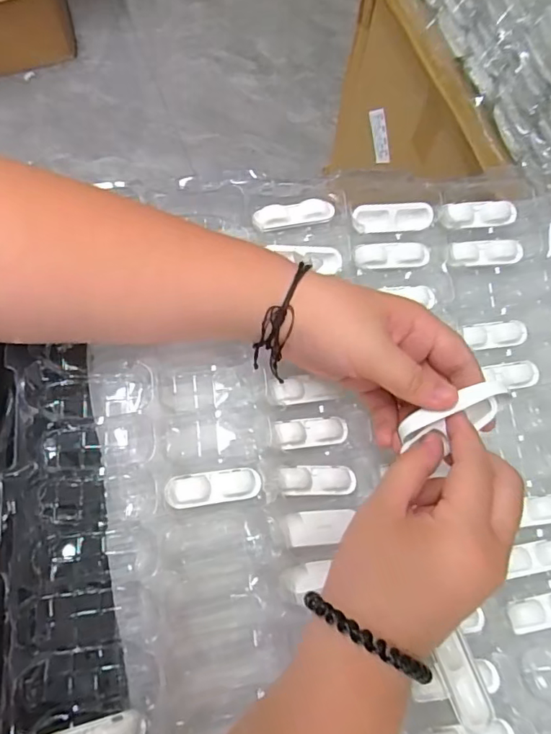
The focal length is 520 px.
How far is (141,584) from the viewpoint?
1.041ft

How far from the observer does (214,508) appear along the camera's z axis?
344mm

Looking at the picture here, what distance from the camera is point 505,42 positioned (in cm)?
55.0

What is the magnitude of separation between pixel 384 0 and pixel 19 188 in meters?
0.665

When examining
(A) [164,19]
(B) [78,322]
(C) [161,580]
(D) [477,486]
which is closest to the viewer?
(D) [477,486]

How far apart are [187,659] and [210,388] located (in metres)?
0.171

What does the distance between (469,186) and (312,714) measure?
1.221ft

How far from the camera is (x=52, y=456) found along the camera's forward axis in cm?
32.1

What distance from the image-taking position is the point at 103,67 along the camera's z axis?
4.068ft

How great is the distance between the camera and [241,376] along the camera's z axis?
0.371m

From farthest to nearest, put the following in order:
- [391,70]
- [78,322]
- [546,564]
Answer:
[391,70], [546,564], [78,322]

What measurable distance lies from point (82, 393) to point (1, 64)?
4.315 feet

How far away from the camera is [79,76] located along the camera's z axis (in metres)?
1.232

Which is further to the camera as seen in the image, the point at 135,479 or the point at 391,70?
the point at 391,70

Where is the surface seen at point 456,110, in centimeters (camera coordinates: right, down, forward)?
(21.3, -30.1, 60.9)

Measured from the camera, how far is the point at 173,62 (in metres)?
1.232

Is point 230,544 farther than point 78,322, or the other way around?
point 230,544

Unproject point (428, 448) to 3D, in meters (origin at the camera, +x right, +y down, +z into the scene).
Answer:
(0.087, 0.047, 0.295)

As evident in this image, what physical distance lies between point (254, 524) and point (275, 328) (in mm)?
136

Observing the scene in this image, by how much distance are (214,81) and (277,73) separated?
15.5cm

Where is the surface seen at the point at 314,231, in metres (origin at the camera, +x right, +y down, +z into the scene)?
(0.030, -0.105, 0.400)

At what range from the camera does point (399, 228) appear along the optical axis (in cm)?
41.0

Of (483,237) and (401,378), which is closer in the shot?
(401,378)
